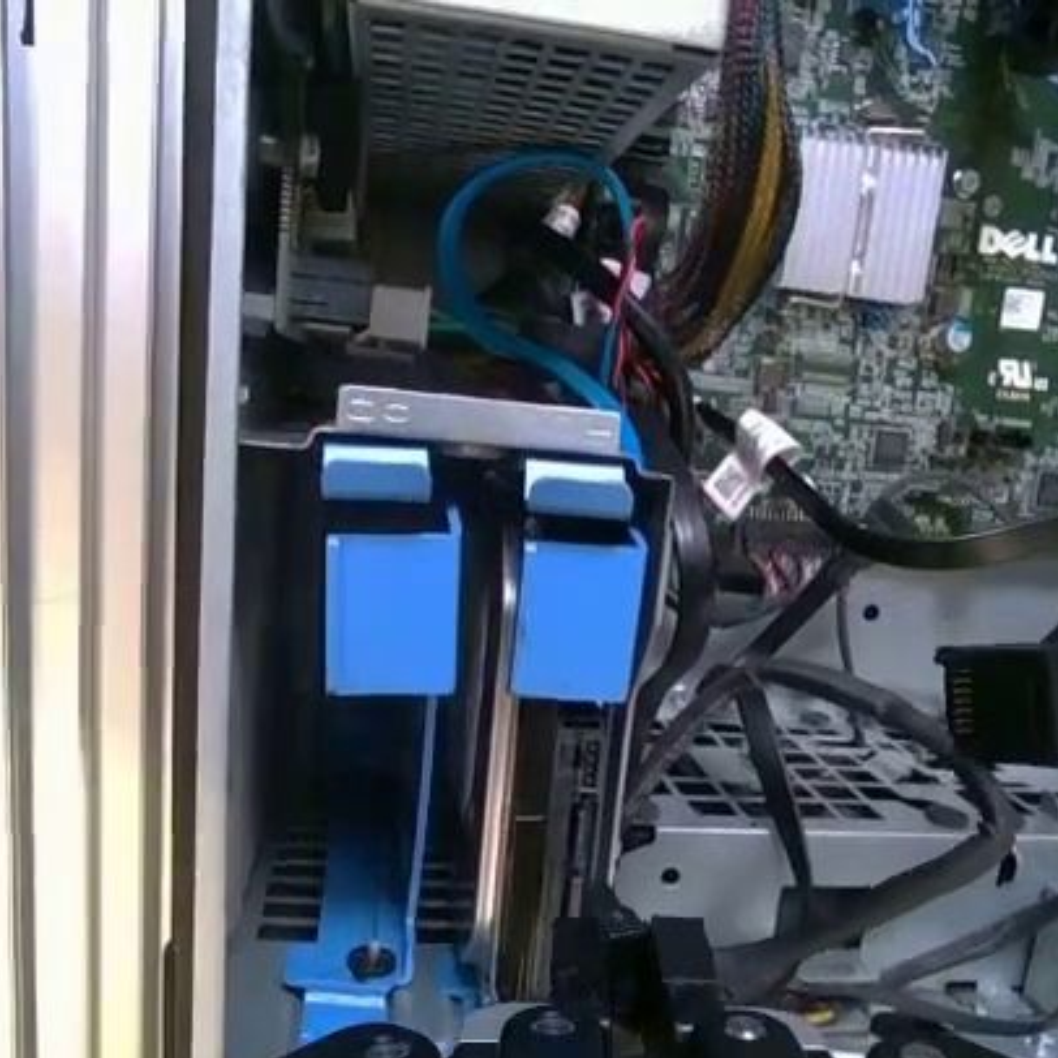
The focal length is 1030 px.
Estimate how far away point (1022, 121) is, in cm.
29.4
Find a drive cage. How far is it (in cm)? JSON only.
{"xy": [465, 407], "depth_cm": 15.7}
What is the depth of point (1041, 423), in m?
0.318
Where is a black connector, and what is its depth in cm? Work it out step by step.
Position in the image: (999, 699)
Opposite edges: (1007, 644), (1007, 762)
Apparent size = 762 - 644 = 118 px
Physical size: about 1.4 cm
Depth = focal length * physical size / apparent size = 1030 * 1.4 / 118 = 12.2 cm
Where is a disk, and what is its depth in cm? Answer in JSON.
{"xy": [577, 582], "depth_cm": 16.6}
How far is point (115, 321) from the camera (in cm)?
29.2
